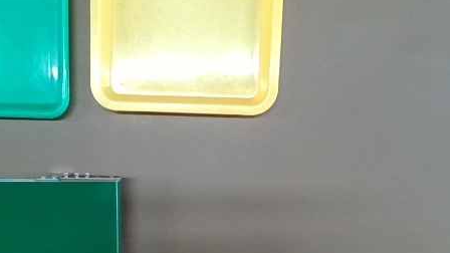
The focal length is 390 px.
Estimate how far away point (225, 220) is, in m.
0.598
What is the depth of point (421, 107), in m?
0.575
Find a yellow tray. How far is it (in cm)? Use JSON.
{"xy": [188, 1], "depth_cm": 55.6}
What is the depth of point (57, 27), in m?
0.561
